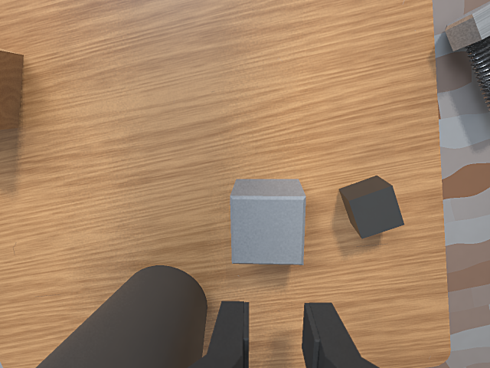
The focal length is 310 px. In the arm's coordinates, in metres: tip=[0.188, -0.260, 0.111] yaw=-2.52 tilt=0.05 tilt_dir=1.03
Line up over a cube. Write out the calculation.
Cube: at (267, 221)
Spot straight below the gripper: (272, 252)
Error right in the picture ≈ -0.003 m
Error up in the picture ≈ 0.030 m
Picture right, in the arm's axes = (cos(yaw), sin(yaw)) = (cos(-2.52), sin(-2.52)) = (-0.813, -0.582)
Picture up, in the arm's axes = (-sin(yaw), cos(yaw)) = (0.582, -0.813)
Move = error right × picture right + error up × picture up = -0.003 × (-0.813, -0.582) + 0.030 × (0.582, -0.813) = (0.020, -0.023) m
Target = tip + move = (0.188, -0.260) + (0.020, -0.023) = (0.208, -0.283) m
Length of the move = √(0.020² + (-0.023)²) = 0.030 m
Lined up already (within 0.02 m)? 0.030 ≥ 0.02, so no
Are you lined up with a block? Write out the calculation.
Block: at (371, 206)
Spot straight below the gripper: (272, 252)
Error right in the picture ≈ 0.041 m
Error up in the picture ≈ 0.033 m
Picture right, in the arm's axes = (cos(yaw), sin(yaw)) = (cos(-2.52), sin(-2.52)) = (-0.813, -0.582)
Picture up, in the arm's axes = (-sin(yaw), cos(yaw)) = (0.582, -0.813)
Move = error right × picture right + error up × picture up = 0.041 × (-0.813, -0.582) + 0.033 × (0.582, -0.813) = (-0.014, -0.051) m
Target = tip + move = (0.188, -0.260) + (-0.014, -0.051) = (0.174, -0.311) m
Length of the move = √((-0.014)² + (-0.051)²) = 0.053 m
Lined up (within 0.02 m)? 0.053 ≥ 0.02, so no
